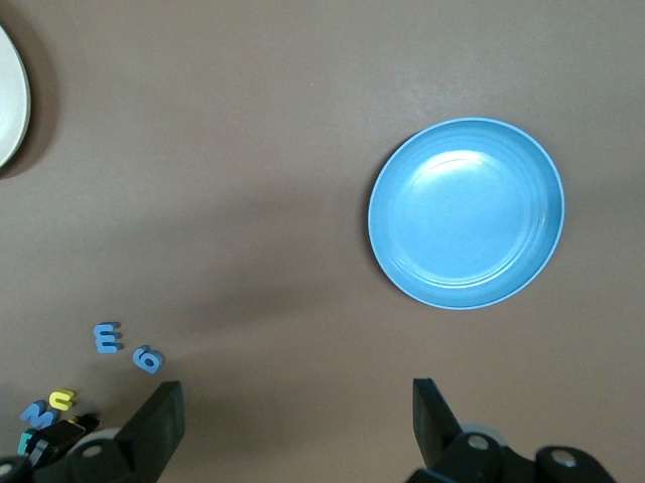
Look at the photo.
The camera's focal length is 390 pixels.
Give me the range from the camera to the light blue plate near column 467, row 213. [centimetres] 41.4
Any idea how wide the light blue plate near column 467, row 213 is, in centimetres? 19.7
